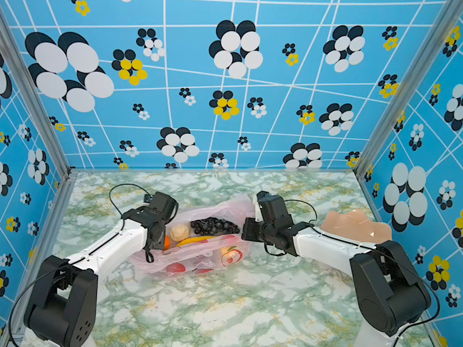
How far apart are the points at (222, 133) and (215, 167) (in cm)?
16.6
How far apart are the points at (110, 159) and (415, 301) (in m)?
1.052
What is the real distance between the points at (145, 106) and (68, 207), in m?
0.457
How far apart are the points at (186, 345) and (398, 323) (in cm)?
51.6
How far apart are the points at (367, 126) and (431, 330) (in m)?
0.681
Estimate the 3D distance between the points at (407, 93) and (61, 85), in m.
1.093
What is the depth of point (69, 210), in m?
1.096
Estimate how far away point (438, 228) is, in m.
0.841
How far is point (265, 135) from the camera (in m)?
1.153
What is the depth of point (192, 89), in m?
1.007
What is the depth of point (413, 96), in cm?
97.0
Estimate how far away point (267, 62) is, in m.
0.939
